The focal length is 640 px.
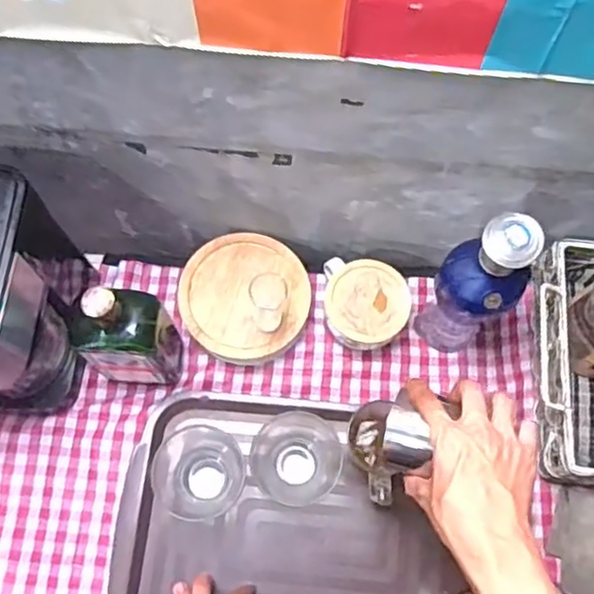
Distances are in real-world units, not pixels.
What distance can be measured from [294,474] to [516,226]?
36.3cm

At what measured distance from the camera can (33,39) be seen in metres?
0.500

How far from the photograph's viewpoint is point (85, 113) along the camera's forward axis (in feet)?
1.929

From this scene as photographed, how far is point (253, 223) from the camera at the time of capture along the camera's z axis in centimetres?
76.3

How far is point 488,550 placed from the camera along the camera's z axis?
0.455 metres

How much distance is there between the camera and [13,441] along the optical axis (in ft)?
2.391

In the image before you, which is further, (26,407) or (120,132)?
(26,407)

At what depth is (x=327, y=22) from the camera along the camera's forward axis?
453mm

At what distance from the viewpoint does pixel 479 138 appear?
1.860ft

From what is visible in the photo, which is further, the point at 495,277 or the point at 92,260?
the point at 92,260

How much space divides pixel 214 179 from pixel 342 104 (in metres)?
0.186

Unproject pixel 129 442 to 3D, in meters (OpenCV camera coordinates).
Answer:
(-0.194, 0.168, 0.738)

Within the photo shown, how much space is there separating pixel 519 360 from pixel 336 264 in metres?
0.242

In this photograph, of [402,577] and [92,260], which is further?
[92,260]

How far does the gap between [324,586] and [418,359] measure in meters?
0.279

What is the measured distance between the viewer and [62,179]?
70.4cm

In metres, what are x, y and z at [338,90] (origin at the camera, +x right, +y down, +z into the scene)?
(0.034, -0.170, 0.526)

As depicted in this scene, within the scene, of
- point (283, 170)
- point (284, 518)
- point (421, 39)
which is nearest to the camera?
point (421, 39)

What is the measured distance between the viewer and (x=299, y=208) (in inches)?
27.84

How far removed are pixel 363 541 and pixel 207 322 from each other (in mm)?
303

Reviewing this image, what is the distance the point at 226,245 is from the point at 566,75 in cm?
41.9

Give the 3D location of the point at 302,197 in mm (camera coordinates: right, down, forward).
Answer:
(6, -107, 687)

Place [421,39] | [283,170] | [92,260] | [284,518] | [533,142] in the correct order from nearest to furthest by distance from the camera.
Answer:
[421,39]
[533,142]
[283,170]
[284,518]
[92,260]
